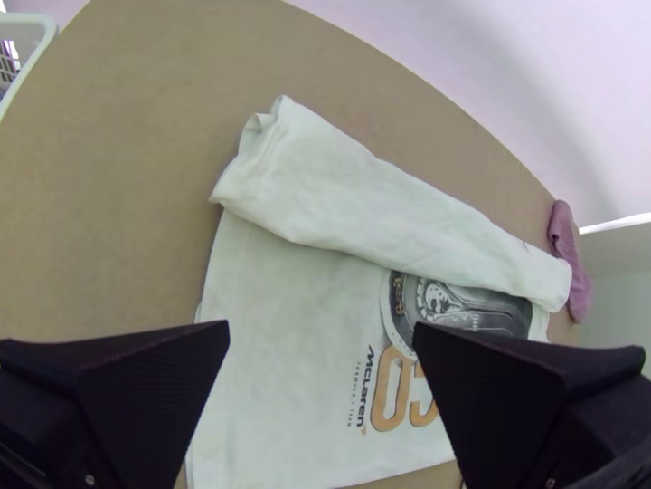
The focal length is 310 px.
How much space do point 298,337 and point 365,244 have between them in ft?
0.36

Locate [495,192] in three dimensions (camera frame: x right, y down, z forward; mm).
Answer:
(294, -90, 476)

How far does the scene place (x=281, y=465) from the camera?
245 millimetres

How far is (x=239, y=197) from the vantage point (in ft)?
0.78

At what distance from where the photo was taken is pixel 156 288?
225mm

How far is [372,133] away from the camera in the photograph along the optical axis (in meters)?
0.36

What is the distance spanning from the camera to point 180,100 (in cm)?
25.2

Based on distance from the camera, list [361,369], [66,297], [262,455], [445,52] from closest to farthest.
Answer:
[66,297]
[262,455]
[361,369]
[445,52]

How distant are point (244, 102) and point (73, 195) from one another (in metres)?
0.19

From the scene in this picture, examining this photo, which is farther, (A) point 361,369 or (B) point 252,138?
(A) point 361,369

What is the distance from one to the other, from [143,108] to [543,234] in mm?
736

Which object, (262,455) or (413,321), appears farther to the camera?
(413,321)

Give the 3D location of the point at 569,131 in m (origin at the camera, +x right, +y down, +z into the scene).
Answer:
(0.519, -0.242, 0.481)

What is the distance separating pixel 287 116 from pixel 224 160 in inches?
2.74

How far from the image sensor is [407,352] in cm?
33.4

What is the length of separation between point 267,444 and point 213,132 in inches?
11.59

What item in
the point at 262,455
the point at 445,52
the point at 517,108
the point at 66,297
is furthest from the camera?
the point at 517,108

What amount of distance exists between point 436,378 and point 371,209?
0.25m

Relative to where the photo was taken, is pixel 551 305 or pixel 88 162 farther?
pixel 551 305

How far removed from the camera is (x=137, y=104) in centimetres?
23.1

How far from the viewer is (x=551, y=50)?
0.33 m

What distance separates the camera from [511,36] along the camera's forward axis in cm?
33.9

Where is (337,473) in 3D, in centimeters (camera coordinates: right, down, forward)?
(1.4, 24.5, 27.0)
